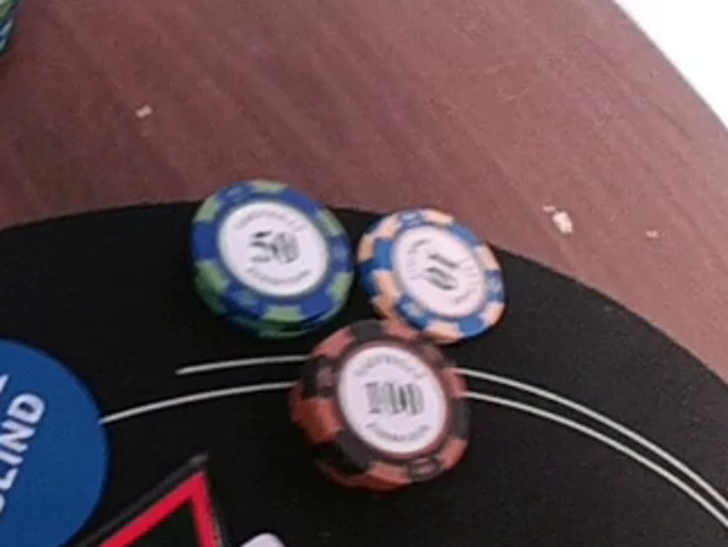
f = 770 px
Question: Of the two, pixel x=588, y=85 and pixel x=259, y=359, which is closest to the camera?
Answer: Pixel x=259, y=359

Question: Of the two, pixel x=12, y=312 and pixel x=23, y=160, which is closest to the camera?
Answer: Pixel x=12, y=312

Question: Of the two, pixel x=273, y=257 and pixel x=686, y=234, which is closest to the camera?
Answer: Pixel x=273, y=257

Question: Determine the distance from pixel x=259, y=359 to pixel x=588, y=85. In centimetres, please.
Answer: 21.4 cm

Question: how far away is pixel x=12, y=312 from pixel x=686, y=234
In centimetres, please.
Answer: 25.0 cm

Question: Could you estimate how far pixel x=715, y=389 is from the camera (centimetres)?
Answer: 25.0 cm

